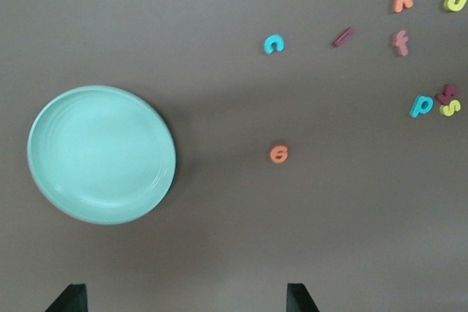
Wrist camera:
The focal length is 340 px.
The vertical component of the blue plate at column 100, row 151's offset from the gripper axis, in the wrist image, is 5cm up.
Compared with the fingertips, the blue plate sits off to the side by 14cm left.
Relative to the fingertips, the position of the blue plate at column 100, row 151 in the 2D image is higher.
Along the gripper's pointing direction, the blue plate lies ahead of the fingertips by 32cm.
